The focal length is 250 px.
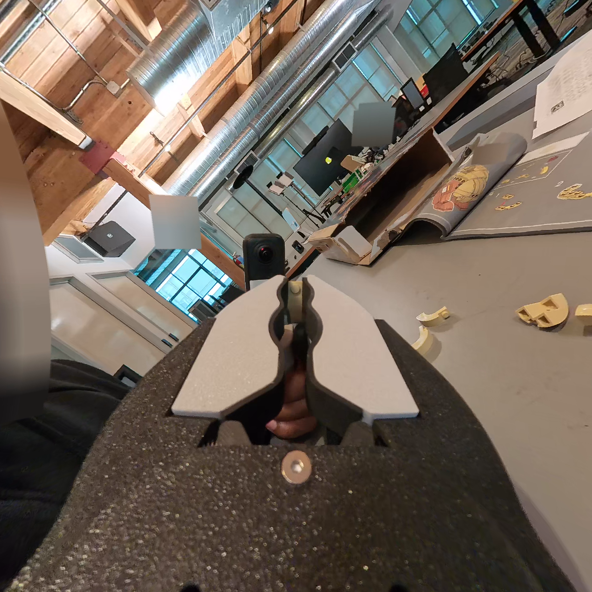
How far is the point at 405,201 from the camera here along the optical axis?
20.15 inches

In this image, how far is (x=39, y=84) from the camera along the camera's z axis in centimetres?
228.1

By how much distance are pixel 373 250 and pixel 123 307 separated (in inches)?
136.67

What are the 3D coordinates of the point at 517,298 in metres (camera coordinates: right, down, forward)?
(0.148, 0.002, 0.166)

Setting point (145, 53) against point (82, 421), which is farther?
point (145, 53)

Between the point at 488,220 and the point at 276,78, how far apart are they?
5431mm

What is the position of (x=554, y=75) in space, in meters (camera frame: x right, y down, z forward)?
(0.328, -0.280, 0.315)

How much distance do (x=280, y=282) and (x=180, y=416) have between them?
0.069m

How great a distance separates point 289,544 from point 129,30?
3.235 metres

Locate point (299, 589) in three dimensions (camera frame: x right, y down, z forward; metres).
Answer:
(0.001, 0.043, 0.036)

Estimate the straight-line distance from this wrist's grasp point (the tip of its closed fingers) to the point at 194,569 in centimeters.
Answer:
11.9

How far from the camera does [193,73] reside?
241.9cm

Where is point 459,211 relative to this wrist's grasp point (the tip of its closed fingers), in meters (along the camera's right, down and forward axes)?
(0.177, -0.082, 0.124)

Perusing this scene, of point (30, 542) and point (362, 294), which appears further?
point (362, 294)

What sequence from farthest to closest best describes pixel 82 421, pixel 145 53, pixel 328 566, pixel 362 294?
pixel 145 53
pixel 362 294
pixel 82 421
pixel 328 566

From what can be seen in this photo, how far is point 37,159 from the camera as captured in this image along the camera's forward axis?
2.632 metres

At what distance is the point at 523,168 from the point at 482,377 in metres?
0.246

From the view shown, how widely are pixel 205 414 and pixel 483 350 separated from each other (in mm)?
173

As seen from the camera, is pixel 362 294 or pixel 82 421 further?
pixel 362 294

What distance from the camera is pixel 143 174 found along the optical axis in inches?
142.92

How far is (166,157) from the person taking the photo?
14.327 feet

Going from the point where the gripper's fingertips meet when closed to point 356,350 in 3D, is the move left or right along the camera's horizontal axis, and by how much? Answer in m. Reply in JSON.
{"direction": "right", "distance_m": 0.020}

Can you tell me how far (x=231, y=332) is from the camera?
0.289 feet

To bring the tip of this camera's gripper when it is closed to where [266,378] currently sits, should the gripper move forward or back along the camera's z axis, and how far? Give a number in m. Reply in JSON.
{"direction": "back", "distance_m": 0.072}

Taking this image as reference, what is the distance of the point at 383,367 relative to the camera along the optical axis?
0.076 metres

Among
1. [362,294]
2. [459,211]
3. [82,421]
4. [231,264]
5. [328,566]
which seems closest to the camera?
[328,566]

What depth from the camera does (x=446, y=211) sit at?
0.270 metres
